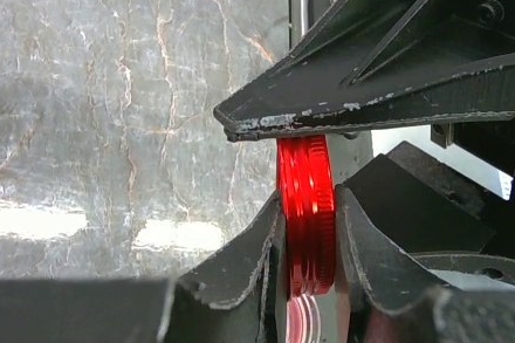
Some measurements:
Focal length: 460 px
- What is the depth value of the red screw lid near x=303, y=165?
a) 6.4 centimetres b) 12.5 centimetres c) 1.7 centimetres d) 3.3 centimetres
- b)
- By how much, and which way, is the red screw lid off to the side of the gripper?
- left by 0.2 centimetres
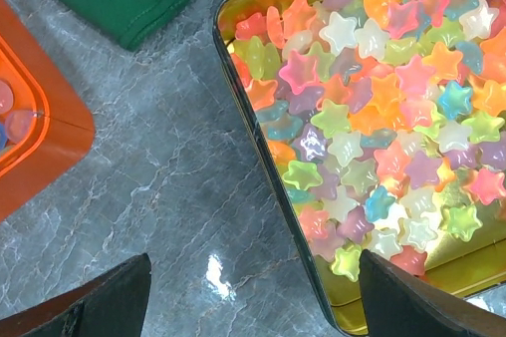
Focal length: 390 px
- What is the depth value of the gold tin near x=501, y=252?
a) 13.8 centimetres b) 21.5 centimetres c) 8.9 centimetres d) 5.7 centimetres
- b)
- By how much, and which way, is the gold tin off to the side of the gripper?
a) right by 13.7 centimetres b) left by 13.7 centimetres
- a)
